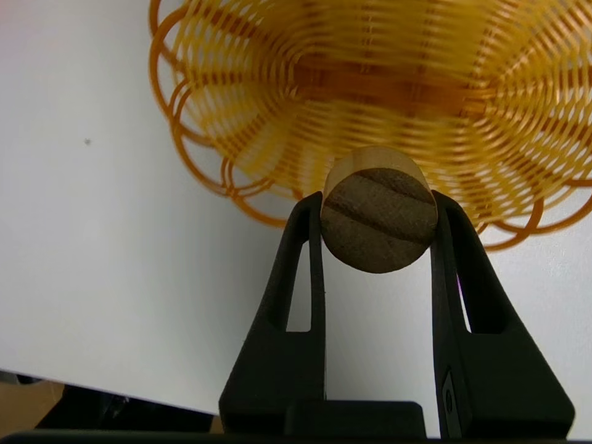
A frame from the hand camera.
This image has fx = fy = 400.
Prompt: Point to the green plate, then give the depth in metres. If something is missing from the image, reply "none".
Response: none

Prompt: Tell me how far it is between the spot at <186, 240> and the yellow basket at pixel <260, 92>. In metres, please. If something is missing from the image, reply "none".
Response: 0.108 metres

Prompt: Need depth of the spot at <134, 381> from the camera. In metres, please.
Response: 0.310 metres

